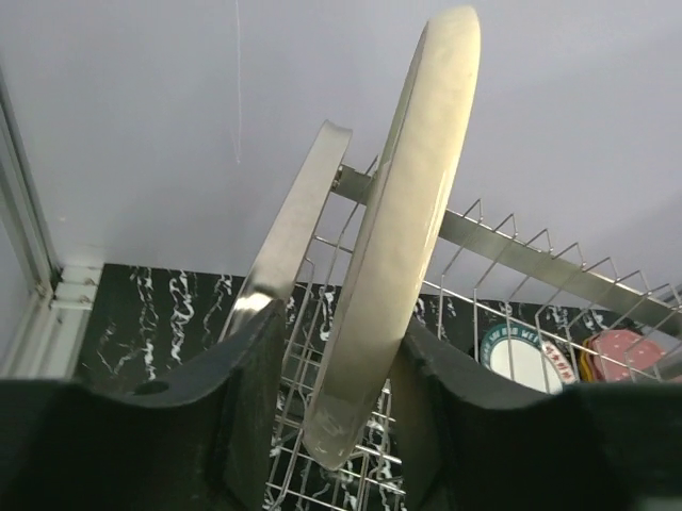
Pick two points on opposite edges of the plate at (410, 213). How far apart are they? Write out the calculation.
Actual size ≈ 2.1 cm
Edges: (361, 226), (434, 248)
Size in the image = sqrt((434 - 361)^2 + (248 - 226)^2) = 76 px
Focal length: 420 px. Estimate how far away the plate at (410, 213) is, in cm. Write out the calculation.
Depth = focal length * actual size / size in the image = 420 * 2.1 / 76 = 11.6 cm
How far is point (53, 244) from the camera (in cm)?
56.5
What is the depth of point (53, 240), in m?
0.560
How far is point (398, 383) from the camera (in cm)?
11.6
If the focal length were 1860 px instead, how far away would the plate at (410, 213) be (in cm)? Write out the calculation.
Depth = focal length * actual size / size in the image = 1860 * 2.1 / 76 = 51.4 cm
